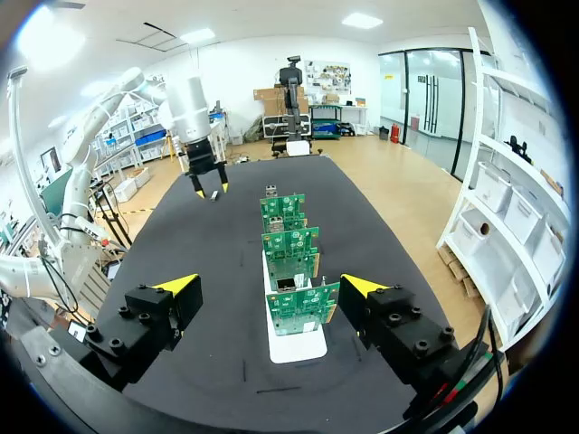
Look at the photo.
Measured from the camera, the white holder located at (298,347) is 0.2 m away.
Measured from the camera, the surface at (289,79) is 2.1 m away.
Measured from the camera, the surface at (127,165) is 3.9 m away.
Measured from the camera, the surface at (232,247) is 0.4 m away.
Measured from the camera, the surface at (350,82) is 3.6 m away.
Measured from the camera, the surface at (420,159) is 2.8 m away.
